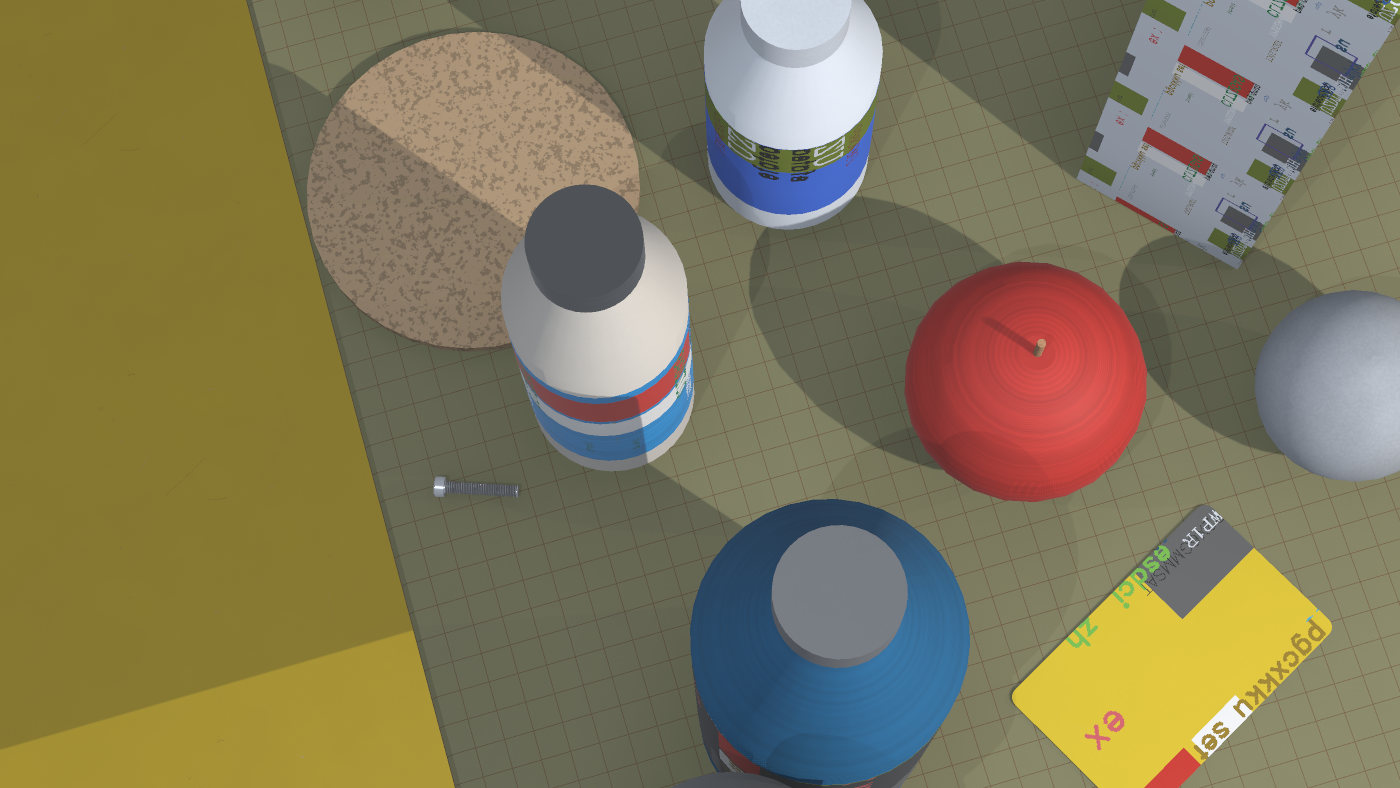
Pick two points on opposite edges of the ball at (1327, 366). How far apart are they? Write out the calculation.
Physical size: about 5.3 cm
Edge pixels: (1327, 294), (1327, 477)
Size in pixels = 477 - 294 = 183 px
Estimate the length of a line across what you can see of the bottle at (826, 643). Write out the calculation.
Physical size: about 6.8 cm
Edge pixels: (690, 643), (969, 643)
Size in pixels = 969 - 690 = 279 px
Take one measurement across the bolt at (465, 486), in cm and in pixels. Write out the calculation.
Physical size: about 2.5 cm
Edge pixels: (434, 486), (518, 486)
Size in pixels = 518 - 434 = 84 px
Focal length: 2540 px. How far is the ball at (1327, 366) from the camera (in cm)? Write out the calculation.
Depth = focal length * physical size / size in pixels = 2540 * 5.3 / 183 = 73.6 cm
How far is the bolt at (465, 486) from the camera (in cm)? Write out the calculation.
Depth = focal length * physical size / size in pixels = 2540 * 2.5 / 84 = 75.6 cm
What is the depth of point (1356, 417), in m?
0.726
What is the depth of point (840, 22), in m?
0.682
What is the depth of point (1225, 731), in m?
0.755
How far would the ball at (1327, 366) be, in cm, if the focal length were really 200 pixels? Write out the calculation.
Depth = focal length * physical size / size in pixels = 200 * 5.3 / 183 = 5.8 cm
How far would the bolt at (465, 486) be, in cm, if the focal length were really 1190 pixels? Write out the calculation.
Depth = focal length * physical size / size in pixels = 1190 * 2.5 / 84 = 35.4 cm
